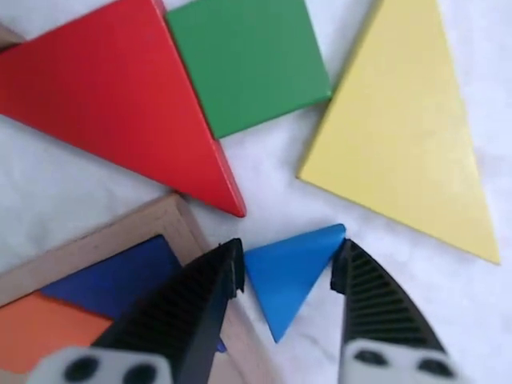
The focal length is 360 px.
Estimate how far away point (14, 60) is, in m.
0.09
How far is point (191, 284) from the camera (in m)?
0.09
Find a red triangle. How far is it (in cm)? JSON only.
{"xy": [121, 105], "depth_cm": 9.1}
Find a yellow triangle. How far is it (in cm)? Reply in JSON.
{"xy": [408, 136], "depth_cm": 9.2}
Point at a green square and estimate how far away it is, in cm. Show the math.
Location: (244, 65)
Endpoints: (188, 76), (313, 30)
Span in pixels = √((313 - 188)² + (76 - 30)²) = 133 px
Physical span ≈ 3.2 cm
Depth = focal length · physical span / span in pixels = 360 · 3.2 / 133 = 8.7 cm
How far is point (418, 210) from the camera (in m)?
0.10
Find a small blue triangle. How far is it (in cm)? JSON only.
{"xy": [284, 280], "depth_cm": 10.6}
